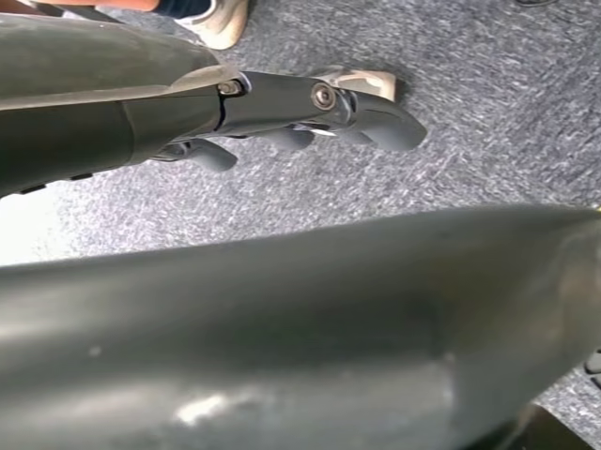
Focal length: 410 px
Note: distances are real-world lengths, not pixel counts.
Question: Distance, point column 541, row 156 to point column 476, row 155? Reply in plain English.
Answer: Best guess: 8.3 cm.

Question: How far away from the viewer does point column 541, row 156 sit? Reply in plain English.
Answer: It's 57.6 cm away.

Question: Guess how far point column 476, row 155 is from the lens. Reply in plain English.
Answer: Maybe 60.5 cm.

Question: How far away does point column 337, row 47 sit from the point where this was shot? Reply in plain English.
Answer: Depth: 63.1 cm.

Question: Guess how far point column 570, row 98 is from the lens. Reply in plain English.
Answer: It's about 53.7 cm away.

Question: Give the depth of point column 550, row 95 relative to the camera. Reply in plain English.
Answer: It's roughly 54.3 cm from the lens.

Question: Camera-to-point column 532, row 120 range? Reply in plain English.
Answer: Point column 532, row 120 sits about 56.2 cm away.

